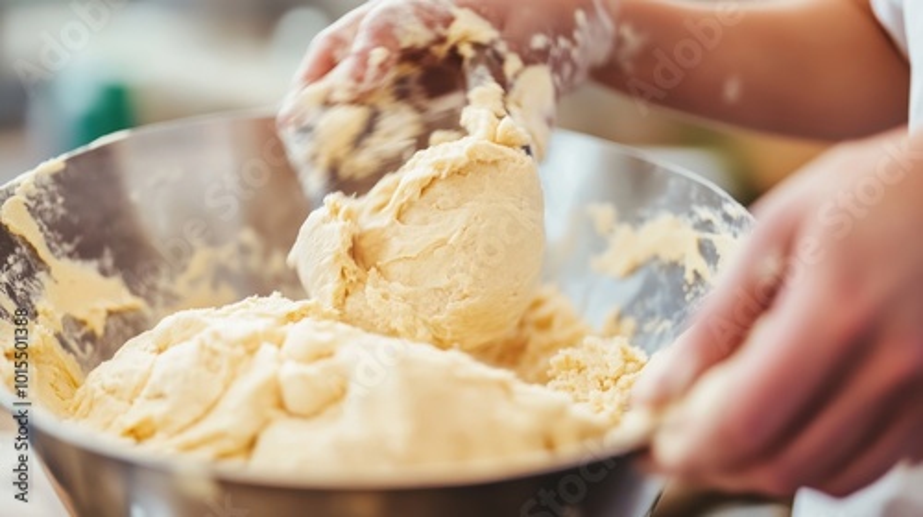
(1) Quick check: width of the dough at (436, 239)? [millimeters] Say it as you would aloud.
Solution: one hundred millimetres
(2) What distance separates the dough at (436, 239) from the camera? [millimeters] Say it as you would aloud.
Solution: five hundred ninety millimetres
